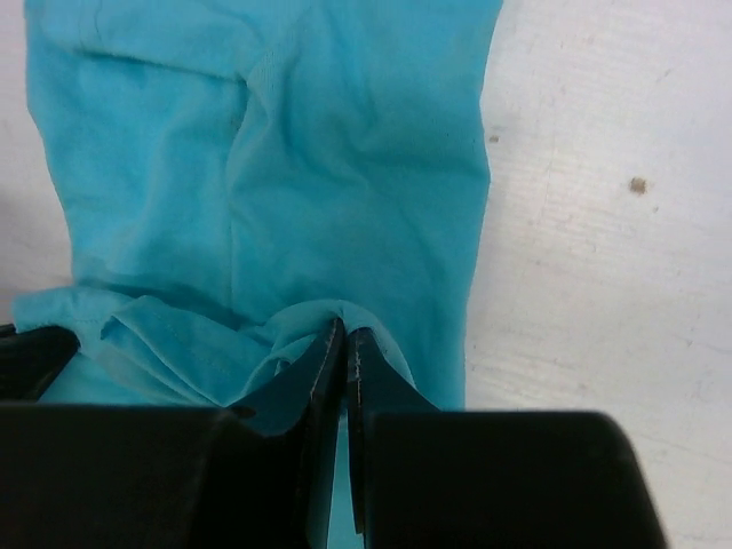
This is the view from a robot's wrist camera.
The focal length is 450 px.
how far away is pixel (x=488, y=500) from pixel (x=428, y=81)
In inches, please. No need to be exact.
6 in.
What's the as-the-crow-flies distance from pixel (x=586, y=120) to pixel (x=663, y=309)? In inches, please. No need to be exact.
3 in.
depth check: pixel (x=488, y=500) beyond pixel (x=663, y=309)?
No.
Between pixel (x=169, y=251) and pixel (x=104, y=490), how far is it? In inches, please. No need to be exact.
7 in.
